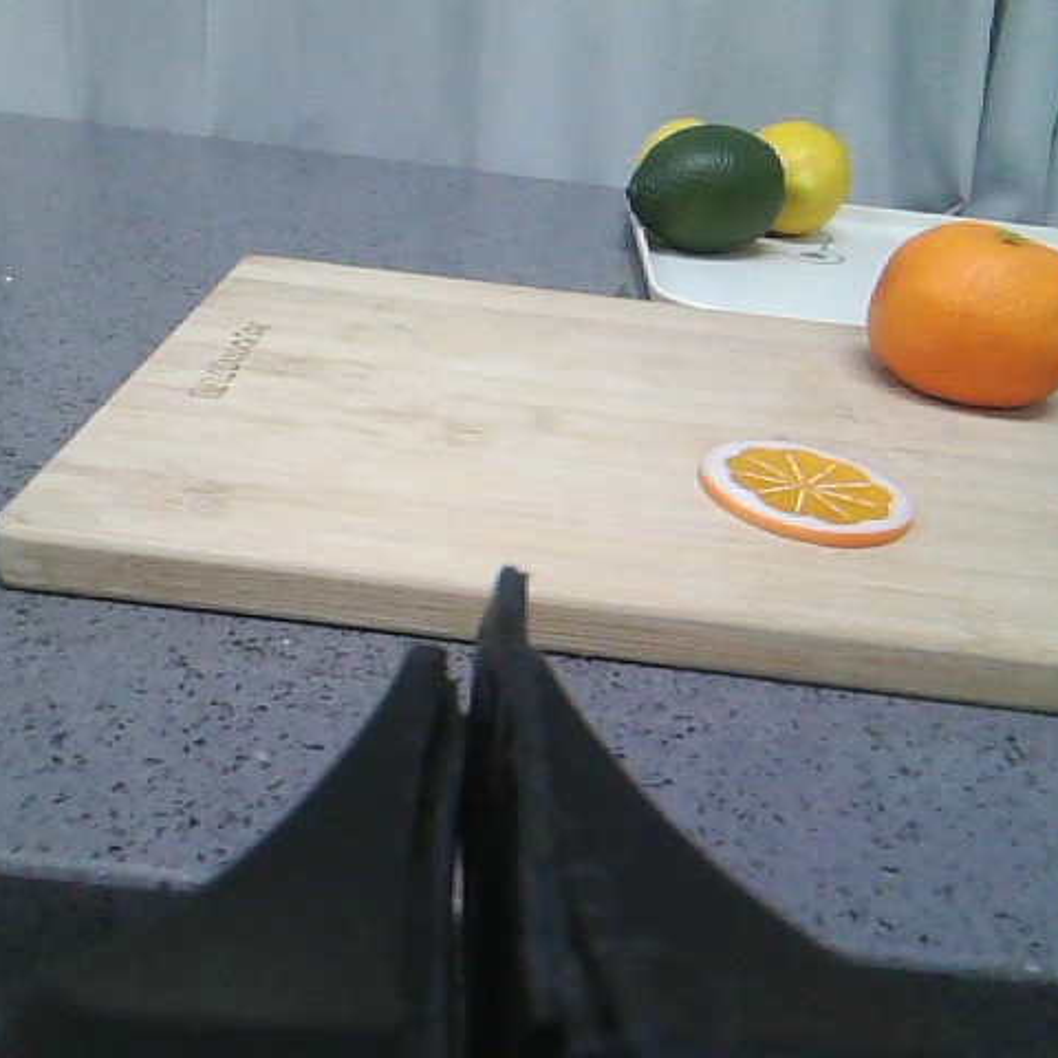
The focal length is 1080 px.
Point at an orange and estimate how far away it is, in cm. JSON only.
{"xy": [979, 318], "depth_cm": 36.5}
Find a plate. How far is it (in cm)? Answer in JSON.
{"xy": [814, 276], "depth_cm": 58.8}
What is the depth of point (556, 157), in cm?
76.2
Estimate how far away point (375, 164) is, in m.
0.75
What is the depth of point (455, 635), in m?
0.26
